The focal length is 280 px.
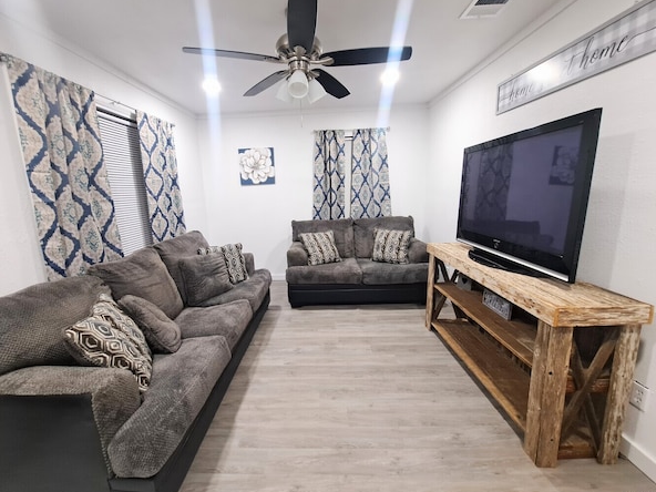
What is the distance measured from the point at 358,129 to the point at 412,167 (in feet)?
3.20

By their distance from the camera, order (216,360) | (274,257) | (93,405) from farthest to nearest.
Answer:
(274,257), (216,360), (93,405)

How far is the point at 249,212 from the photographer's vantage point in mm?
4271

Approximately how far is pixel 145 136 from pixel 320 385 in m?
2.89

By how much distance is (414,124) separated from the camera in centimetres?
399

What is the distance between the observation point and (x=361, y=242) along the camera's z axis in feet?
12.6

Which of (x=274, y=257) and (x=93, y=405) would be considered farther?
(x=274, y=257)

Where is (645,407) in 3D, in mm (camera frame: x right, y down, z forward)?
(1511, 769, 1390)

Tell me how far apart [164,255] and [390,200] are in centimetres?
304

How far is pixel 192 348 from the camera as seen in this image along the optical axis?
5.55 feet

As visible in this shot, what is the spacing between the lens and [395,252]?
3.43 metres

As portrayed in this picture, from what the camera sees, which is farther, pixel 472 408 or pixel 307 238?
pixel 307 238

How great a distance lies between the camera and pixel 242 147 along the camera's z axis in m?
4.07

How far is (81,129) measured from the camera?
201 cm

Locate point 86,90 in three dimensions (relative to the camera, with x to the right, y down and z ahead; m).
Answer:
(-1.85, -1.19, 2.05)

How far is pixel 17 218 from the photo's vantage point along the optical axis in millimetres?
1650

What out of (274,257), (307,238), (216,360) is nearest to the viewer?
(216,360)

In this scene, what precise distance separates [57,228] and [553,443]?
10.2 ft

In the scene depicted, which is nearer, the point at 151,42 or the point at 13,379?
the point at 13,379

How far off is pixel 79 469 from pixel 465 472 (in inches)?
67.4

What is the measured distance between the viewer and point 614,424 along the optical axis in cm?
139

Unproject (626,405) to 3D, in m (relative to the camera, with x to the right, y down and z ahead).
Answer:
(1.40, 0.75, 1.37)

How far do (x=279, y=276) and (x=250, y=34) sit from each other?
3215 mm
